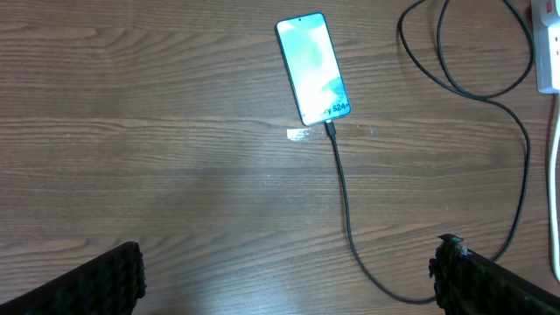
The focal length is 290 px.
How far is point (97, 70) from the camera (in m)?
0.381
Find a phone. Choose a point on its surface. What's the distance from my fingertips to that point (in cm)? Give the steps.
Where the fingertips would meet: at (277, 258), depth: about 9.5 cm
Phone: at (302, 31), depth: about 41.3 cm
Ahead = object depth - fingertip depth = 41.3 - 9.5 = 31.8 cm
Right of the fingertips: about 3.2 cm
Down from the fingertips: about -21.8 cm
Distance = sqrt(ahead^2 + right^2 + down^2) = sqrt(31.8^2 + 3.2^2 + (-21.8)^2) = 38.7 cm
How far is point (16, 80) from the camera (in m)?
0.367
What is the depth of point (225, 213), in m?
0.399
